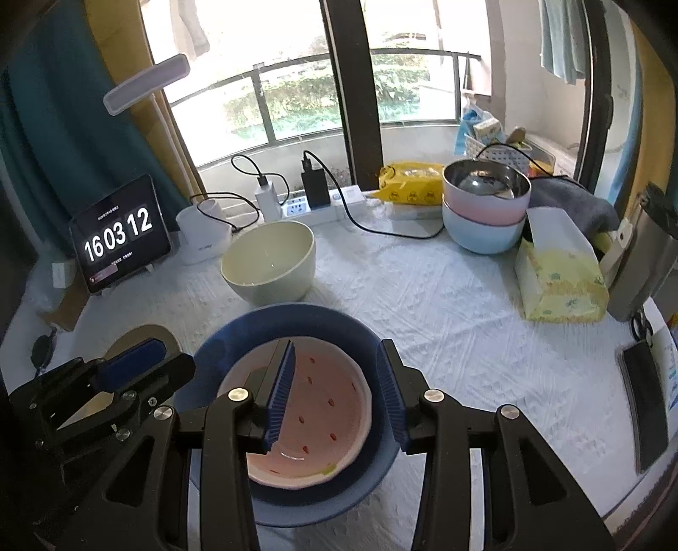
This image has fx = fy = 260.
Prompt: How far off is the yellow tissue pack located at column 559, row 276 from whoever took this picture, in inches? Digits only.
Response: 7.8

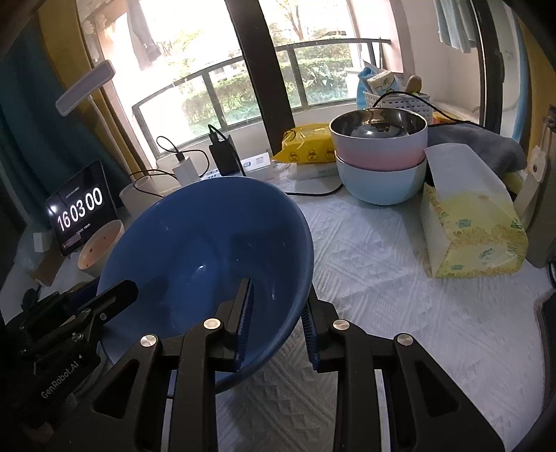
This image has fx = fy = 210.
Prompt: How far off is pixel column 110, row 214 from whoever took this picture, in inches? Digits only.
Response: 15.5

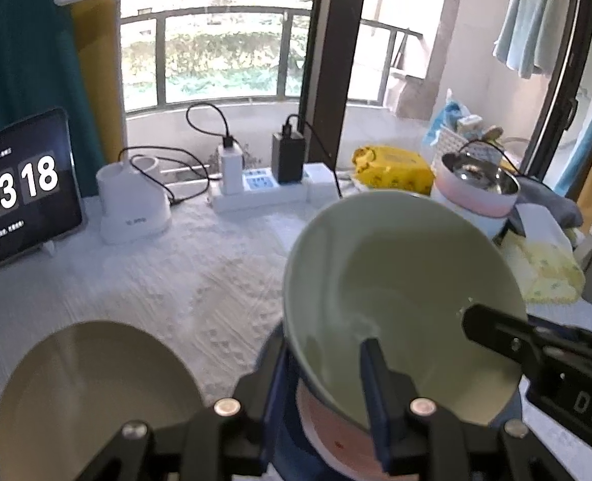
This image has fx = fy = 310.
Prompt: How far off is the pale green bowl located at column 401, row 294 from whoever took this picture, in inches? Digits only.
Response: 6.7

